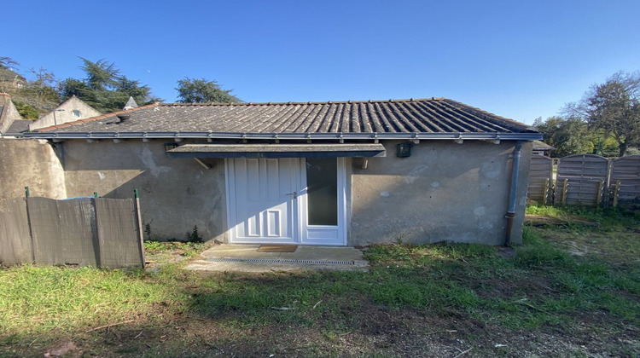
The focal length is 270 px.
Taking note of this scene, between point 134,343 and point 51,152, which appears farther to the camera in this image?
point 51,152

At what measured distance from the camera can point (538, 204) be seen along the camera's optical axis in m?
10.5

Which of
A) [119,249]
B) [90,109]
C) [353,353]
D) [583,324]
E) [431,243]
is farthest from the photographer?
[90,109]

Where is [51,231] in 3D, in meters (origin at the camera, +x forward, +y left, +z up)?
(4.95, 4.90, -0.96)

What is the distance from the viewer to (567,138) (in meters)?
27.1

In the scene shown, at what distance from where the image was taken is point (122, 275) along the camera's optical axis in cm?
465

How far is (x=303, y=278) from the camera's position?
15.3 ft

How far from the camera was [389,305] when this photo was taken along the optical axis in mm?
3775

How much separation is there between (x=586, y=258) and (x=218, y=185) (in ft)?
26.5

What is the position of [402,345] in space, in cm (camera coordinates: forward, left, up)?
(298, -91, -183)

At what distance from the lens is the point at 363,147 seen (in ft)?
17.9

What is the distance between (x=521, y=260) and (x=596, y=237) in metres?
3.97

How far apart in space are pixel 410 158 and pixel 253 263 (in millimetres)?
4000

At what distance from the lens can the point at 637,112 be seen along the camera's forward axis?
2066cm

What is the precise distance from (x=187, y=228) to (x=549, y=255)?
7808mm

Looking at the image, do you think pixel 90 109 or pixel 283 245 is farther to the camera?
pixel 90 109

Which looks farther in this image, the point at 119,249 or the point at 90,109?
the point at 90,109

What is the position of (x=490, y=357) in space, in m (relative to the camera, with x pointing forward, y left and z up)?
(2.80, -1.76, -1.85)

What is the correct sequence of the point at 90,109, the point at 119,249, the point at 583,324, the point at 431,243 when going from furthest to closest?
the point at 90,109
the point at 431,243
the point at 119,249
the point at 583,324

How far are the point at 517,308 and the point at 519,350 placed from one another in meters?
0.97

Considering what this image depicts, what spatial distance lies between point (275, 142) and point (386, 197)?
2766mm

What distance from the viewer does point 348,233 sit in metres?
6.28

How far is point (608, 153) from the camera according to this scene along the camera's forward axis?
90.2 ft
